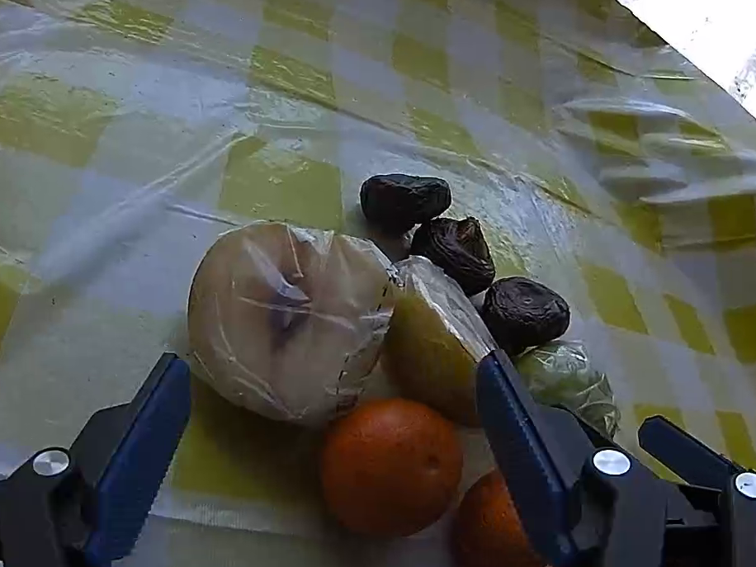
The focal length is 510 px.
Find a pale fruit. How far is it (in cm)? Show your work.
Location: (287, 306)
Opposite edges: (190, 292), (380, 346)
Apparent size = sqrt((380 - 190)^2 + (346 - 292)^2) = 198 px
Physical size ≈ 5.9 cm
Distance = focal length * physical size / apparent size = 510 * 5.9 / 198 = 15.2 cm
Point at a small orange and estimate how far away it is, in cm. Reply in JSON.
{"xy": [393, 459], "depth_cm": 12.2}
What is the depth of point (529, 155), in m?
0.402
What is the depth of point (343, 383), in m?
0.134
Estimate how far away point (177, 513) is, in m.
0.117
